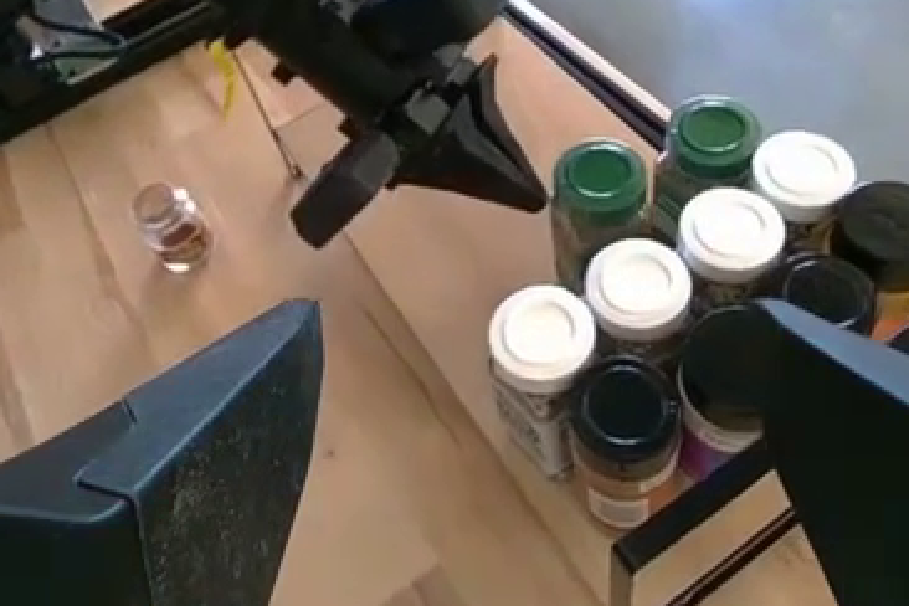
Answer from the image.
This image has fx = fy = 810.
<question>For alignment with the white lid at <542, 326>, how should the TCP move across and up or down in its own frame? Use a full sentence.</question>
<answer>The in-plane displacement from the gripper axis to the white lid at <542, 326> amounts to 23 millimeters right and 115 millimeters down.</answer>
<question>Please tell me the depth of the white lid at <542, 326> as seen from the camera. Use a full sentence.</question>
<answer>The distance from the camera to the white lid at <542, 326> comes out to 338 millimeters.</answer>
